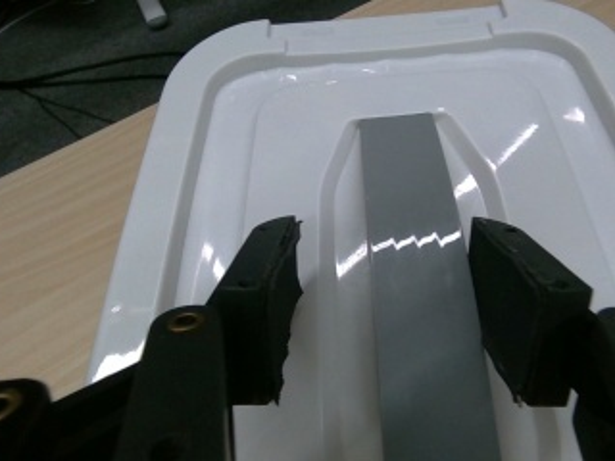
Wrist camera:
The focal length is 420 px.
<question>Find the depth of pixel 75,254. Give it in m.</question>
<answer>0.293 metres</answer>
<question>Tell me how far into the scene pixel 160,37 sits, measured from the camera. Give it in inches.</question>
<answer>58.0 inches</answer>
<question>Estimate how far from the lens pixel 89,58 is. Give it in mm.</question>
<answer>1463 millimetres</answer>
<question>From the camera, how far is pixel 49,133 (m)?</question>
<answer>1.316 metres</answer>
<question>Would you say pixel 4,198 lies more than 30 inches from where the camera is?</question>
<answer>no</answer>
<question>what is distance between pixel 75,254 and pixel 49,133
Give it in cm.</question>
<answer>123.1 centimetres</answer>
